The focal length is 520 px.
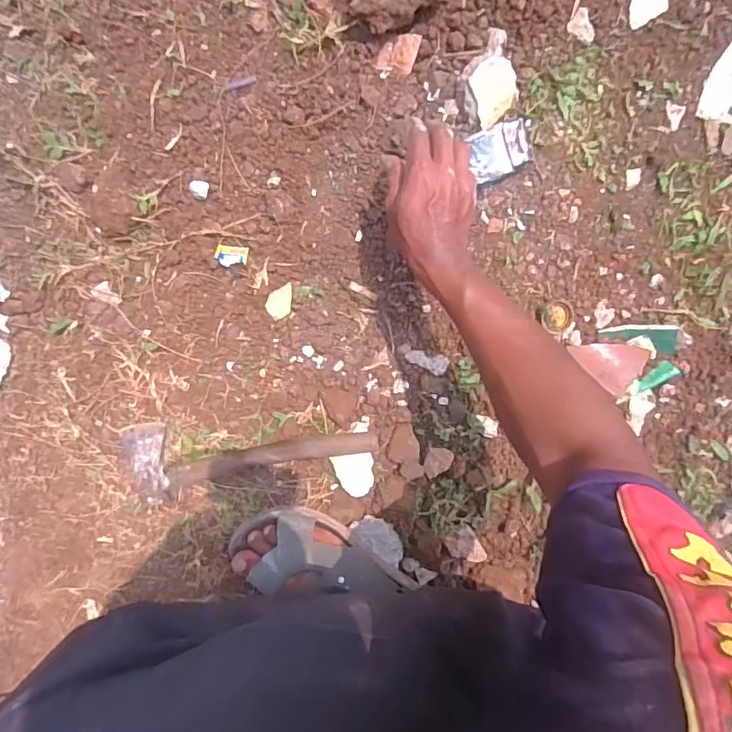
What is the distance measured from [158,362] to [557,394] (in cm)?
44.5

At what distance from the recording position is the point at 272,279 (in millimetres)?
610

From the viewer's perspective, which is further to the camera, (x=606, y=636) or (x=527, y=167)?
(x=527, y=167)

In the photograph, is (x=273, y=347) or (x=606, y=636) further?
(x=273, y=347)

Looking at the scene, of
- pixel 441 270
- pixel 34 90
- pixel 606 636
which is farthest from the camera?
pixel 34 90

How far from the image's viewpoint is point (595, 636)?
0.656 ft

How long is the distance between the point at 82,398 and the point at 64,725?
1.373 feet

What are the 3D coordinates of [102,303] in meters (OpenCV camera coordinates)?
(-0.306, -0.073, 0.605)

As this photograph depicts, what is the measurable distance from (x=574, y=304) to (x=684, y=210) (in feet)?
0.568

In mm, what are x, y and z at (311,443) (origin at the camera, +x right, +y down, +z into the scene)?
(-62, 89, 597)

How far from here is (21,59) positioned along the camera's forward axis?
567 millimetres

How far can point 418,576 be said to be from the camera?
628 millimetres

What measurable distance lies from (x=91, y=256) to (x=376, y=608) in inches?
19.23

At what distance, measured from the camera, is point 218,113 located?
584mm

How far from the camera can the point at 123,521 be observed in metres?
0.620

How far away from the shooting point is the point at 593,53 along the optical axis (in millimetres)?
595

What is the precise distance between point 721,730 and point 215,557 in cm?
56.7

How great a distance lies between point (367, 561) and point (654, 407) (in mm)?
394

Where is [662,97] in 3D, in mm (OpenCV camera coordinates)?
(348, -315, 611)

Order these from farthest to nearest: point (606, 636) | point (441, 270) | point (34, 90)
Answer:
point (34, 90) > point (441, 270) > point (606, 636)

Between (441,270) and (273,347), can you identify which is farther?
(273,347)

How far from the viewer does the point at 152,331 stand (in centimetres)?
61.2

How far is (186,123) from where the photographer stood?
58.5 centimetres
